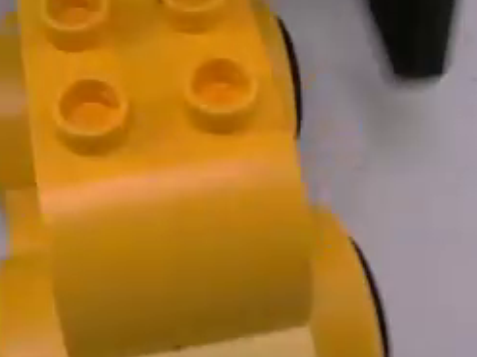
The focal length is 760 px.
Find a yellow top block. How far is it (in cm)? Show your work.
Location: (175, 218)
Endpoints: (34, 170), (294, 125)
Apparent size = sqrt((294 - 34)**2 + (170 - 125)**2) = 264 px
Physical size ~ 3.2 cm
Distance = focal length * physical size / apparent size = 760 * 3.2 / 264 = 9.2 cm
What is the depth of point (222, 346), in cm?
9.8
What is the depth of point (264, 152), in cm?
9.3
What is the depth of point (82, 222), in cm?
9.0
